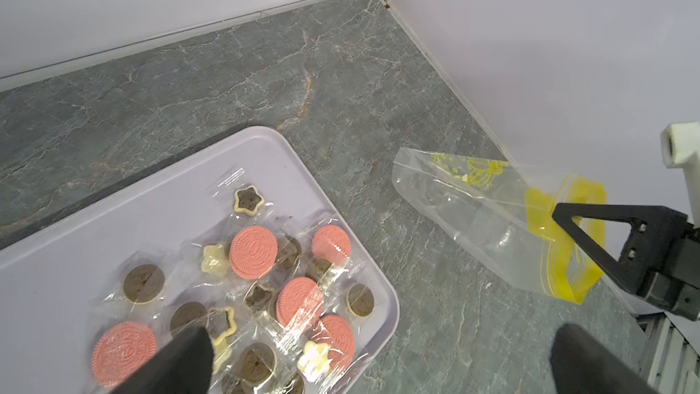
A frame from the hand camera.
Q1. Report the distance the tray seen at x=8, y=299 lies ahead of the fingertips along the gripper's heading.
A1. approximately 132 mm

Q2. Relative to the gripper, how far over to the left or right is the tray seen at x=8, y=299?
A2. left 286 mm

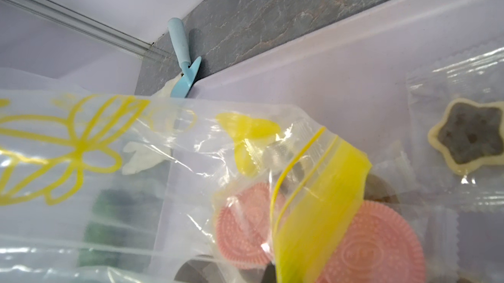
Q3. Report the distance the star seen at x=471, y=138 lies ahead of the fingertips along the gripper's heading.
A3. approximately 33 mm

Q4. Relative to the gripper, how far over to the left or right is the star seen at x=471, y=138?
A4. right 80 mm

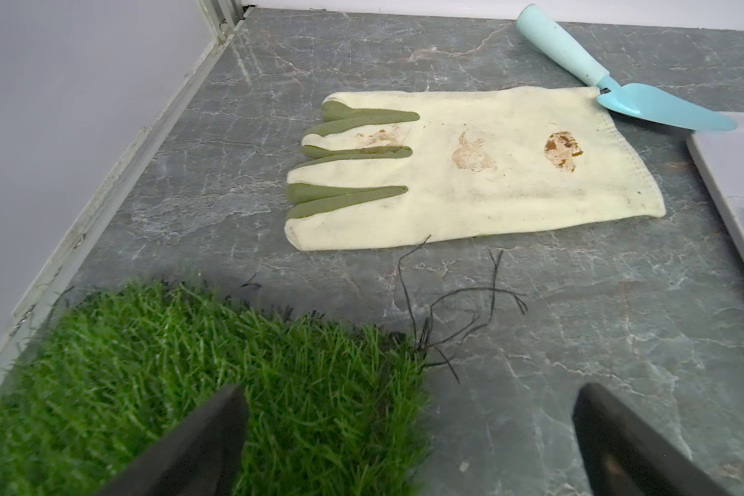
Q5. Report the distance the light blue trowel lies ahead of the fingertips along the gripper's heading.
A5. approximately 235 mm

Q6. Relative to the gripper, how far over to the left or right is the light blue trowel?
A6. right 208 mm

